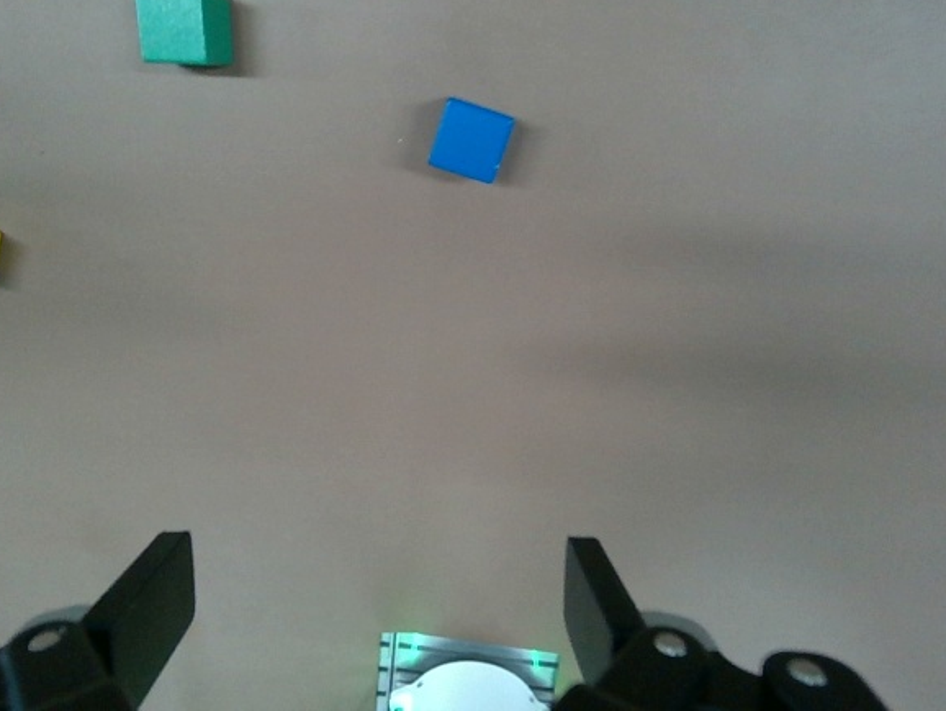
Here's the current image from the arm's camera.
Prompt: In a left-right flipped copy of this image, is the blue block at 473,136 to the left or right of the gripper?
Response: left

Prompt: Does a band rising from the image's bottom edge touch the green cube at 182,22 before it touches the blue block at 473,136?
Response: no

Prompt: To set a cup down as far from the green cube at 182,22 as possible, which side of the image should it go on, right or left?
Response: right

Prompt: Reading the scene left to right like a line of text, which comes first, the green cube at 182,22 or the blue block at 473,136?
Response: the green cube

